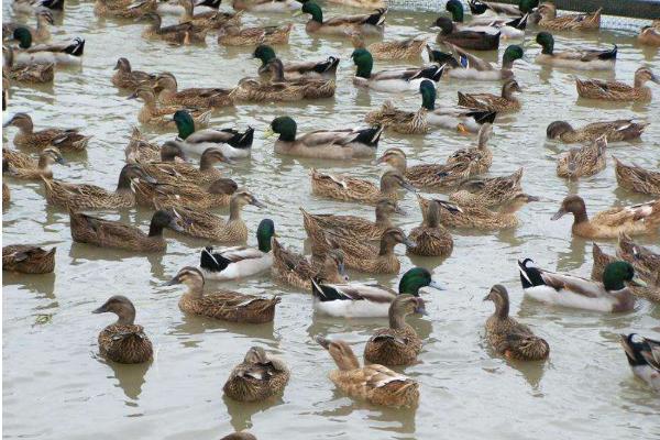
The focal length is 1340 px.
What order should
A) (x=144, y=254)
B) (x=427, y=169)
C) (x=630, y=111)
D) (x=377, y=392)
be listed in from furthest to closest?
1. (x=630, y=111)
2. (x=427, y=169)
3. (x=144, y=254)
4. (x=377, y=392)

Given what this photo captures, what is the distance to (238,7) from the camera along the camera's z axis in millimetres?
21516

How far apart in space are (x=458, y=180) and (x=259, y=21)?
8.19 m

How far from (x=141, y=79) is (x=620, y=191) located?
6.22 metres

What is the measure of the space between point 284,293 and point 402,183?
2.57m

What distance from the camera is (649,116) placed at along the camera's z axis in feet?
54.1

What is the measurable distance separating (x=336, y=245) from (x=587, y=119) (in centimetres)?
610

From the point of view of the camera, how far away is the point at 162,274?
11.1m

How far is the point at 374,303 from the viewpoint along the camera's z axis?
10148 mm

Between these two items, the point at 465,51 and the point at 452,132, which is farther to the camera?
the point at 465,51

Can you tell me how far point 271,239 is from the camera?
36.9 ft

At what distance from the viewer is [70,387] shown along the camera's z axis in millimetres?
8773

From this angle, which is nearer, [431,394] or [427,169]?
[431,394]

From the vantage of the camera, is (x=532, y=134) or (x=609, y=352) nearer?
(x=609, y=352)

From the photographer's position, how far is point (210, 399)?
8.71 meters

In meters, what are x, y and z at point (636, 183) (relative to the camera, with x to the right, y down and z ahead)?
(3.07, -0.37, 13.48)

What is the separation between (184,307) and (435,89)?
675 cm

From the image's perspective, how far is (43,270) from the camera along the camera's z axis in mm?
10789

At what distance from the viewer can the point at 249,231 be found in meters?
12.1

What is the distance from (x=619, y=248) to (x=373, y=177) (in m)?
3.31

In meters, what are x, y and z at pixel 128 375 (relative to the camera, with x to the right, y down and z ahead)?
(-1.36, 1.05, 9.06)

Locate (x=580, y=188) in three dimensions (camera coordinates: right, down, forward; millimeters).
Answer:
(2555, -320, 13711)

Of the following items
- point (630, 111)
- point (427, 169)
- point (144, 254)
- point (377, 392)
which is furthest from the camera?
point (630, 111)
